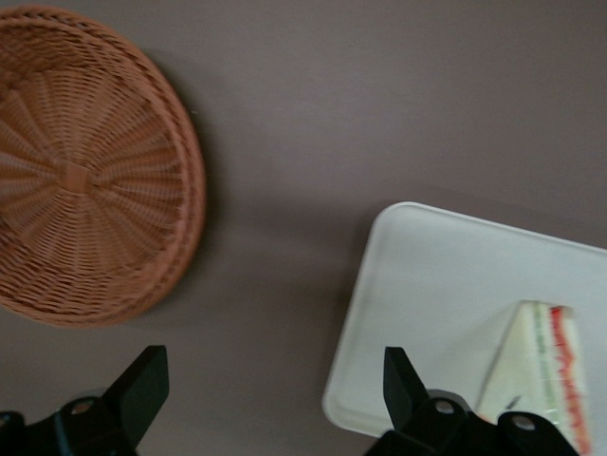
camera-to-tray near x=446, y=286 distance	15in.
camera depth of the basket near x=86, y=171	15in.
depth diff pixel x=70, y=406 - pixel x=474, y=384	-12in.
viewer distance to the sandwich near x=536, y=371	14in.
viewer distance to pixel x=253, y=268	16in.
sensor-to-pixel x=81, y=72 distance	14in.
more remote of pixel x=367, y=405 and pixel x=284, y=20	Pixel x=367, y=405.
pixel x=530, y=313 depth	15in.
